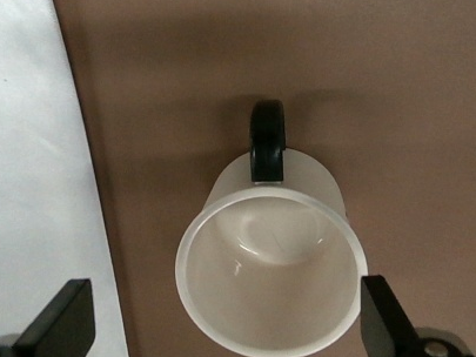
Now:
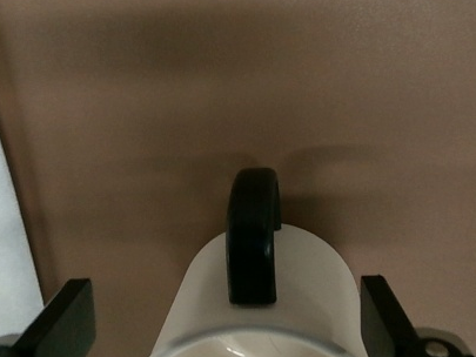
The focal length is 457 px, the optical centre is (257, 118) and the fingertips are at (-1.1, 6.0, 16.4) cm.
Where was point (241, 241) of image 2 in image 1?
[259, 145]
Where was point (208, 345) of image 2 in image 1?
[228, 244]
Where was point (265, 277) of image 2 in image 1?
[275, 164]
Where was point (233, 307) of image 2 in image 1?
[253, 184]
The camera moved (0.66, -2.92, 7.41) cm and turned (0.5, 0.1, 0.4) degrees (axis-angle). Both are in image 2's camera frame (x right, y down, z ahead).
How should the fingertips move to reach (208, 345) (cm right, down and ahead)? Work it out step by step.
Same point in image 1: (228, 244)
Lens distortion: small
Without the rotation = (228, 244) rotated by (-0.5, -0.1, -0.4) degrees = (228, 249)
Parallax in y = 249 - 345 = -96 px
Pixels from centre = 249 - 118 = 131 px
Depth = (focal length × move down - pixels from centre × move ahead) / parallax = (457 × (-2.92) - 131 × 7.41) / (-96) = (-1334.44 - 970.71) / (-96) = -2305.15 / (-96) = 24.0 cm
Right of the camera ≈ -2.6 cm
Down from the camera ≈ 12.1 cm
Offset = (right, down, depth) - fingertips = (-2.6, 12.1, 24.0) - (-1.1, 6.0, 16.4) = (-1.5, 6.1, 7.6) cm
Between the fingers? no
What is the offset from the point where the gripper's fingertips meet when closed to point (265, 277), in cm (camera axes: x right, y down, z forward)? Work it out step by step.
Same point in image 1: (275, 164)
Lens distortion: small
Without the rotation = (275, 164) rotated by (-0.5, -0.1, -0.4) degrees = (275, 168)
Parallax in y = 168 - 277 = -109 px
Pixels from centre = 168 - 118 = 50 px
Depth = (focal length × move down - pixels from centre × move ahead) / parallax = (457 × (-2.92) - 50 × 7.41) / (-109) = (-1334.44 - 370.5) / (-109) = -1704.94 / (-109) = 15.6 cm
Right of the camera = (x - centre x) × depth / focal length = (265 - 257) × 15.6 / 457 = 0.3 cm
Down from the camera = (y - centre y) × depth / focal length = (277 - 118) × 15.6 / 457 = 5.4 cm
Offset = (right, down, depth) - fingertips = (0.3, 5.4, 15.6) - (-1.1, 6.0, 16.4) = (1.4, -0.6, -0.8) cm
Between the fingers? yes
